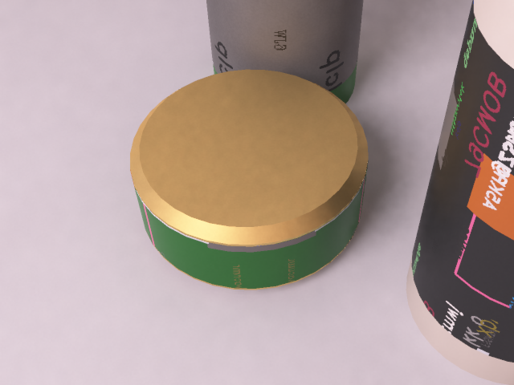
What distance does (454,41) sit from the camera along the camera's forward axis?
0.33m

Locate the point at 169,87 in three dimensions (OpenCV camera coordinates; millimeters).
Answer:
(-40, -48, 319)

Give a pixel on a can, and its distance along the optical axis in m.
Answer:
(250, 178), 0.235 m

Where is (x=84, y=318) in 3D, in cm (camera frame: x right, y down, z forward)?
(-6.0, 4.4, 24.3)

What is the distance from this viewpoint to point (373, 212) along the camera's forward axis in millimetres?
269

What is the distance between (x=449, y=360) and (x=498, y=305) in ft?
0.14

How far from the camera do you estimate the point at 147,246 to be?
0.859 feet

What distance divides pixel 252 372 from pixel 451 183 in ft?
0.30

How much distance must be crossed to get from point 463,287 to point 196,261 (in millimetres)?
88

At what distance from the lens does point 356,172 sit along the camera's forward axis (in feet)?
0.78

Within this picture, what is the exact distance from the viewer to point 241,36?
0.883 feet

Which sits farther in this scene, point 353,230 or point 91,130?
point 91,130

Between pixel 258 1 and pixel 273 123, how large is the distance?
0.147ft

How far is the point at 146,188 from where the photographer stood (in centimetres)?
23.6

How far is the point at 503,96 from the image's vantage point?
5.91 inches

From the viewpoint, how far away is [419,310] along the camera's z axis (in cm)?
23.1

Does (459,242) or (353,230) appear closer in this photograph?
(459,242)

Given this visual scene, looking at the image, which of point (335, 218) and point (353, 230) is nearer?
point (335, 218)
